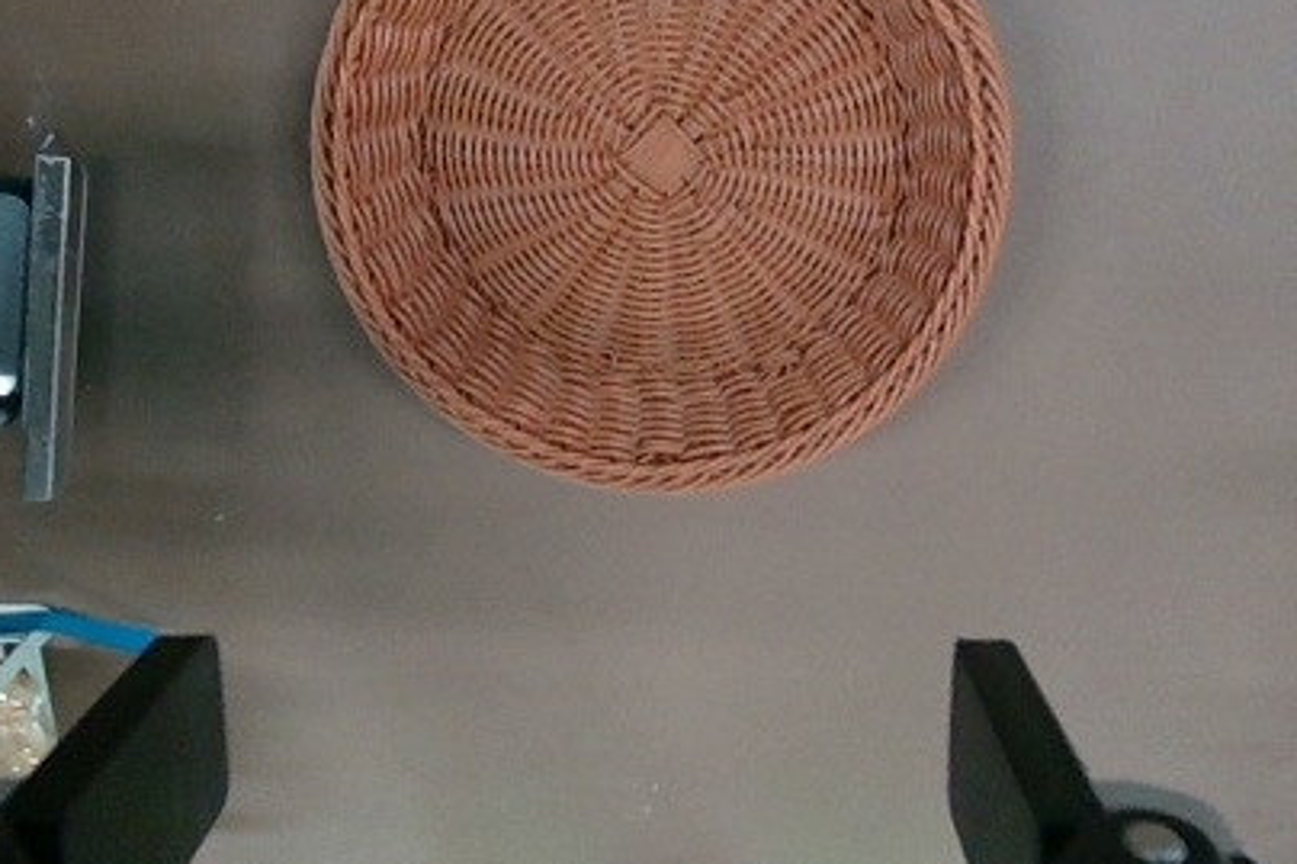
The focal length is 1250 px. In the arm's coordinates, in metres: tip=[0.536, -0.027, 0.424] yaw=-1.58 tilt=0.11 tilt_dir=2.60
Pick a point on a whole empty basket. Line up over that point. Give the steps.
Whole empty basket: pixel (662, 146)
Spot straight below the gripper: (707, 140)
Offset right in the picture ≈ -0.020 m
Offset up in the picture ≈ -0.003 m
Picture right, in the arm's axes = (cos(yaw), sin(yaw)) = (cos(-1.58), sin(-1.58)) = (-0.009, -1.000)
Picture up, in the arm's axes = (-sin(yaw), cos(yaw)) = (1.000, -0.009)
Move = offset right × picture right + offset up × picture up = -0.020 × (-0.009, -1.000) + (-0.003) × (1.000, -0.009) = (-0.003, 0.020) m
New position = tip + move = (0.536, -0.027) + (-0.003, 0.020) = (0.533, -0.007) m
Length of the move = √((-0.003)² + 0.020²) = 0.02022 m
Lined up before moving (within 0.02 m)? 0.02022 ≥ 0.02, so no
